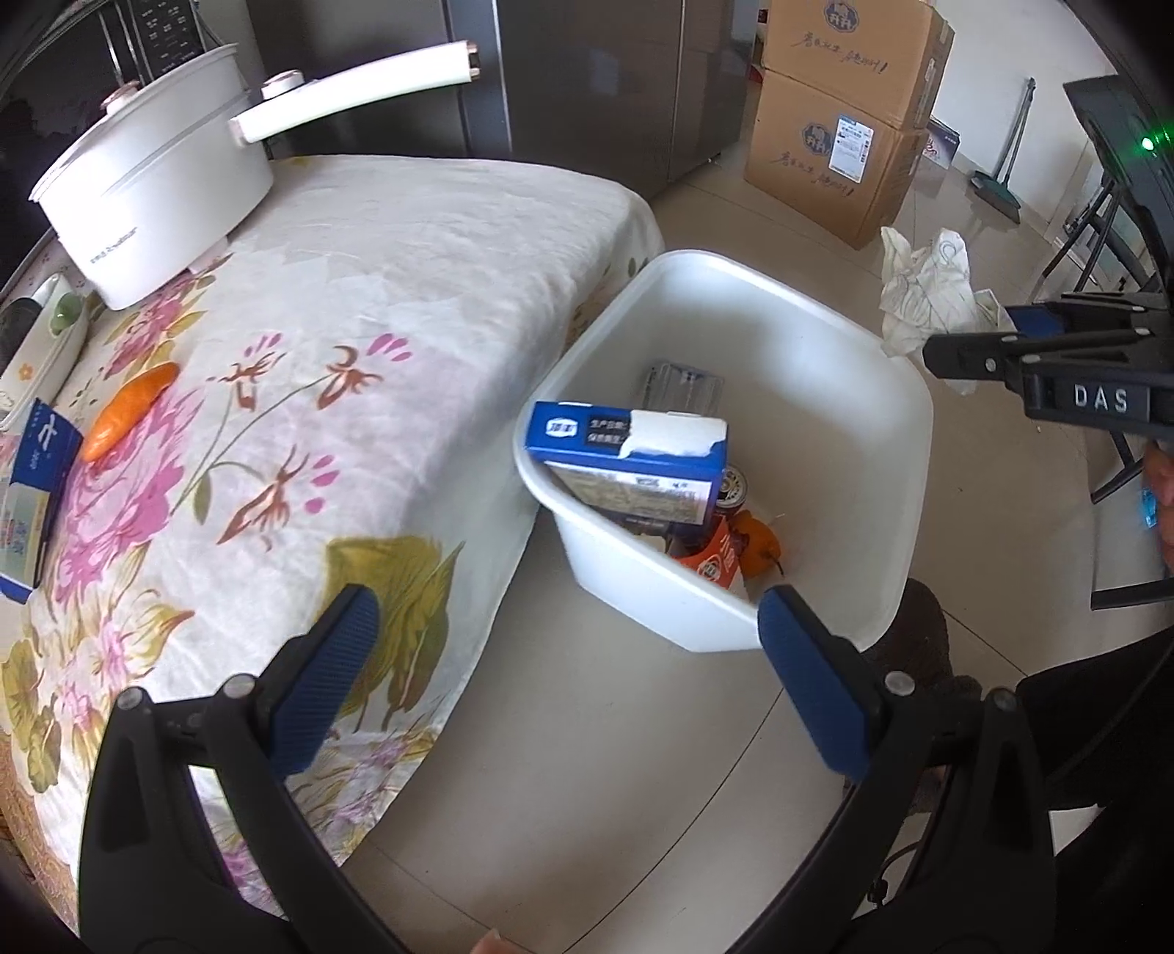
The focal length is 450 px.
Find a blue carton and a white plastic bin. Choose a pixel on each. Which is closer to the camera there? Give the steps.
Blue carton: pixel (632, 463), depth ≈ 18.8 cm
White plastic bin: pixel (866, 353), depth ≈ 26.3 cm
Depths: 18.8 < 26.3
Closer to the camera: blue carton
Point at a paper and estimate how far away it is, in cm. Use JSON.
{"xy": [929, 287], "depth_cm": 13.6}
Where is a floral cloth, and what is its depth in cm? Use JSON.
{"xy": [353, 309], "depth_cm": 20.8}
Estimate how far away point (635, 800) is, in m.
0.341
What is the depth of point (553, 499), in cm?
20.6
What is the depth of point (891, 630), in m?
0.357
